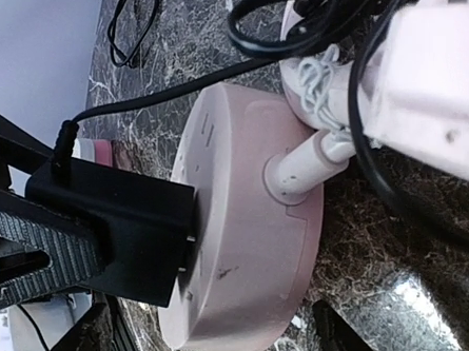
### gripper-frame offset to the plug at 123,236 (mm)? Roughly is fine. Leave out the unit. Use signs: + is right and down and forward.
(-24, -21, 12)

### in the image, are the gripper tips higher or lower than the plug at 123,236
lower

